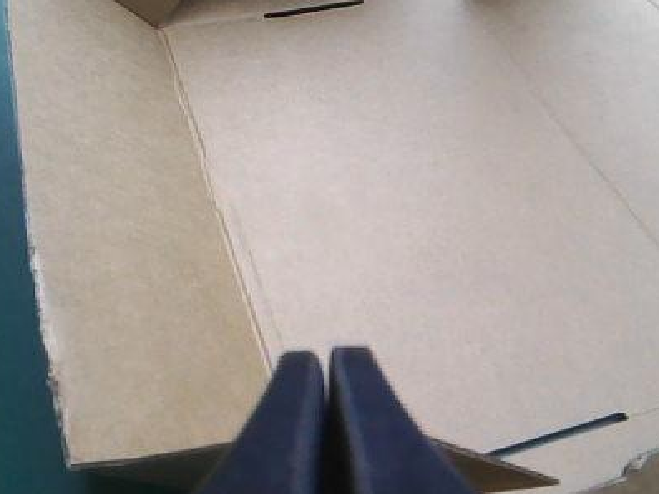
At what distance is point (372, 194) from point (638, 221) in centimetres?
11.9

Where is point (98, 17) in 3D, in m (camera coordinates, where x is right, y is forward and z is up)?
(-0.108, 0.379, 0.108)

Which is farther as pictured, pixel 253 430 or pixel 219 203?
pixel 219 203

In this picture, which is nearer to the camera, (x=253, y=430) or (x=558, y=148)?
(x=253, y=430)

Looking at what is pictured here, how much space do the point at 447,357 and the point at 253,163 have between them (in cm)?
13.3

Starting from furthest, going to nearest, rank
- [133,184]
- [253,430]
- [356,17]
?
1. [356,17]
2. [133,184]
3. [253,430]

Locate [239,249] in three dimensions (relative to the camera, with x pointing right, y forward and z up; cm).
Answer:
(-3.8, 35.0, -0.1)

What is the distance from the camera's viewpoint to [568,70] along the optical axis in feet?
1.460

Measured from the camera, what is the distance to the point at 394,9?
0.477m

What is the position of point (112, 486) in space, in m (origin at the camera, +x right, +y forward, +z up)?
(-0.073, 0.282, -0.080)

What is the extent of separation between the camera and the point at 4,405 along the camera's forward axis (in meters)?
0.298

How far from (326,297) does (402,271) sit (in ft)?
0.116

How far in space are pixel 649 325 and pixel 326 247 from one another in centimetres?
13.4

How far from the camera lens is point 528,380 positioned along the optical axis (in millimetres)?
316

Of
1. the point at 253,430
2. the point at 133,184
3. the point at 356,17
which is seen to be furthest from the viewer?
the point at 356,17

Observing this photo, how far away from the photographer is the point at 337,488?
100 mm

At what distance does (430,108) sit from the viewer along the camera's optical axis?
0.418 meters

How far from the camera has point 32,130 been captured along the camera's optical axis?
0.259m

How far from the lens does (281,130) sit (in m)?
0.402

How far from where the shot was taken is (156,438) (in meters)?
0.217

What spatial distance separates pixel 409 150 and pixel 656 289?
127 mm

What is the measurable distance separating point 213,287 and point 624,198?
0.199 meters
